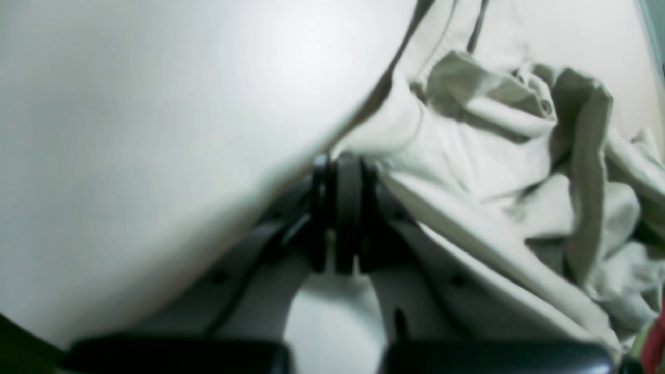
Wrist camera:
* **measured depth of the surface at (23,332) (cm):** 9.2
* **distance camera to the surface at (123,25) (cm):** 10.5
* **depth of the surface at (134,185) (cm):** 10.7
